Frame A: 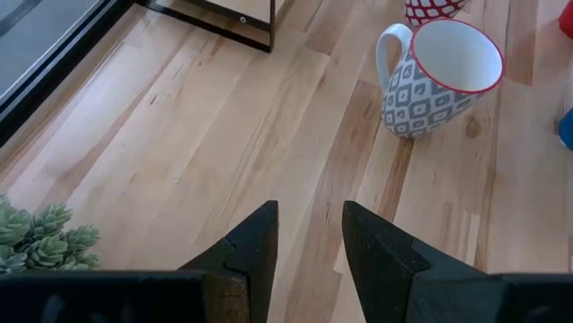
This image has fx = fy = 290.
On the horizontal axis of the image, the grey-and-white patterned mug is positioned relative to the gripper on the right.
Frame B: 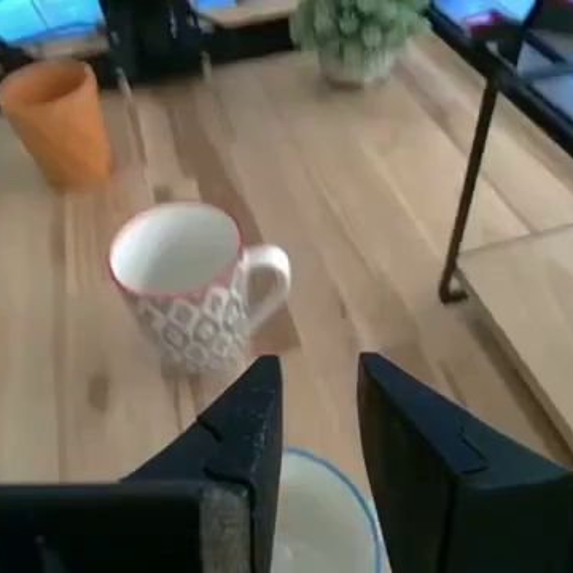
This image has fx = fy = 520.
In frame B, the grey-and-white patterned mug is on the left.
